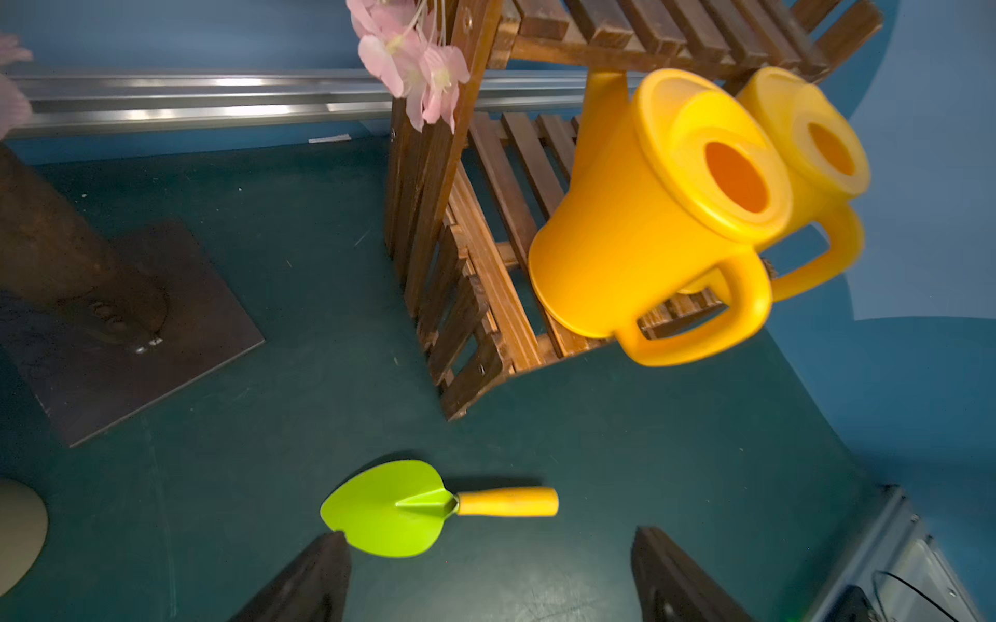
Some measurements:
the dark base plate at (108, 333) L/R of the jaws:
left
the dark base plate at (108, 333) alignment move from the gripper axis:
11 inches left and 1 inch down
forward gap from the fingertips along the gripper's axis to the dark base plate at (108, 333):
6 inches
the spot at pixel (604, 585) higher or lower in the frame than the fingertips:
lower
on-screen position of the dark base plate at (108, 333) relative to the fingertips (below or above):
above
